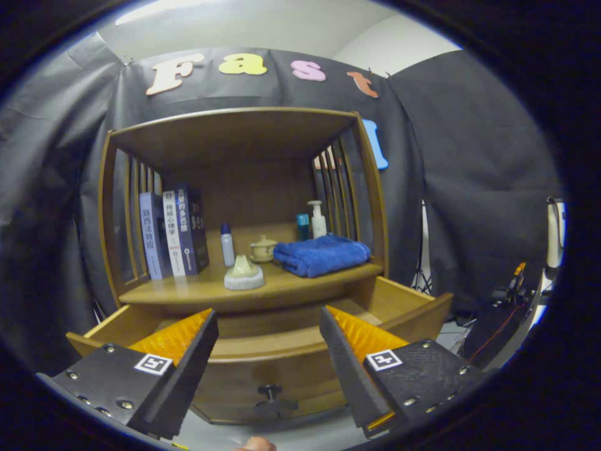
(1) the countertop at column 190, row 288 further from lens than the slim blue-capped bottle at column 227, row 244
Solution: No.
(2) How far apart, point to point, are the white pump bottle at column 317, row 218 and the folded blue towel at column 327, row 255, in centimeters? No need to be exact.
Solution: 26
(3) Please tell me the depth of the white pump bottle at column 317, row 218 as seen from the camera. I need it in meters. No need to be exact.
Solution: 0.64
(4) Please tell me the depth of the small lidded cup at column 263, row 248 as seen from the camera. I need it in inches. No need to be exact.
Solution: 22
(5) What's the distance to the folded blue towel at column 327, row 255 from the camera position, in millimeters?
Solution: 392
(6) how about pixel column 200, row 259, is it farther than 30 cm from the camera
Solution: Yes.
